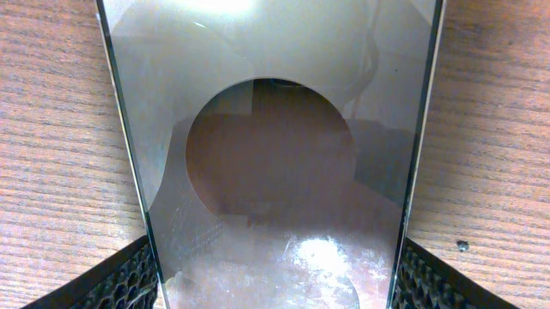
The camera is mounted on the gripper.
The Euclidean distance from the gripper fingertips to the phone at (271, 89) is 55 mm.
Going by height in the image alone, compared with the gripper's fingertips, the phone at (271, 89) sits higher.
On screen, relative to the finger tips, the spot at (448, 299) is lower.
